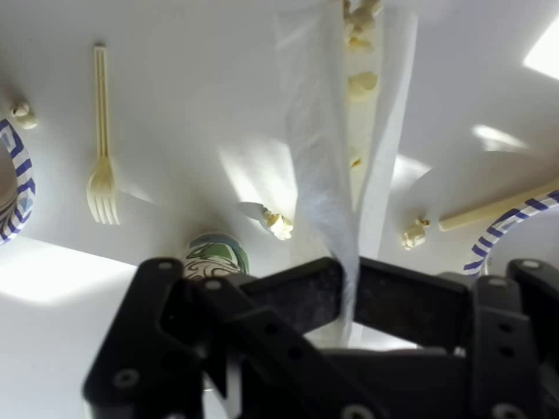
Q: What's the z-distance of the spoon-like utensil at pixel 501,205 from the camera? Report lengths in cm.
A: 36.1 centimeters.
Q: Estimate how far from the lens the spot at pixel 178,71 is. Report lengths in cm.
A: Its depth is about 32.6 centimeters.
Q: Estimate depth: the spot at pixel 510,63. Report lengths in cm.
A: Looks like 32.0 centimeters.
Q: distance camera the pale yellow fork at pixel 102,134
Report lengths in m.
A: Looks like 0.347 meters.
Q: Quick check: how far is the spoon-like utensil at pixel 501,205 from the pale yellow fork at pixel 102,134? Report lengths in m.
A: I'd say 0.333 meters.
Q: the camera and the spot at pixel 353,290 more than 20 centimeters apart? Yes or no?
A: No
